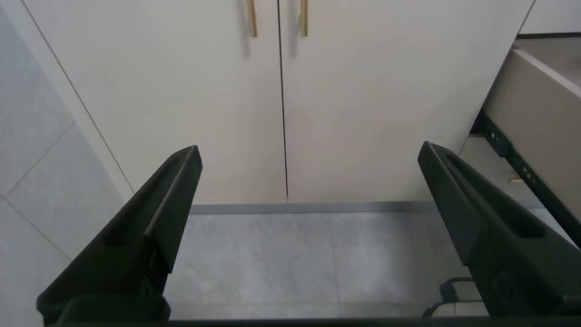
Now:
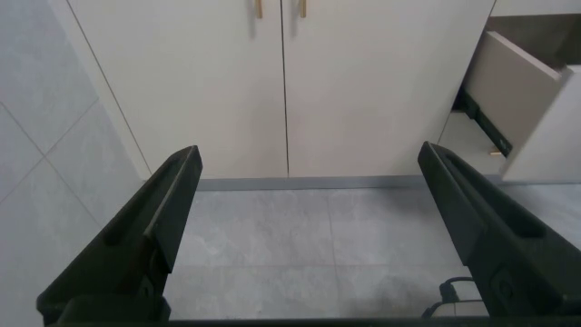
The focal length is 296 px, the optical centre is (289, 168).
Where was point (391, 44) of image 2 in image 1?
[405, 63]
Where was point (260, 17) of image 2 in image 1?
[254, 36]
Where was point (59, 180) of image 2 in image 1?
[24, 222]
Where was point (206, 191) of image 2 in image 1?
[199, 214]
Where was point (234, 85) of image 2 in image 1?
[226, 108]
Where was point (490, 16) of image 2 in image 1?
[519, 33]
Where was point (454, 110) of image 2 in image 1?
[473, 133]
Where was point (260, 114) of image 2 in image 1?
[256, 139]
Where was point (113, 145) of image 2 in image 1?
[92, 173]
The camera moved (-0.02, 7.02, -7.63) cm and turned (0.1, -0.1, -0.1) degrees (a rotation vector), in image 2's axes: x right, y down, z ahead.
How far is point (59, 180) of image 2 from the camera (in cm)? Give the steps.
Same point in image 1: (24, 222)
Lens distortion: too large to triangulate
Depth ≈ 58.1 cm
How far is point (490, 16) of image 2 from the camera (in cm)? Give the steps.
Same point in image 1: (519, 33)
Lens distortion: too large to triangulate
Depth ≈ 58.4 cm
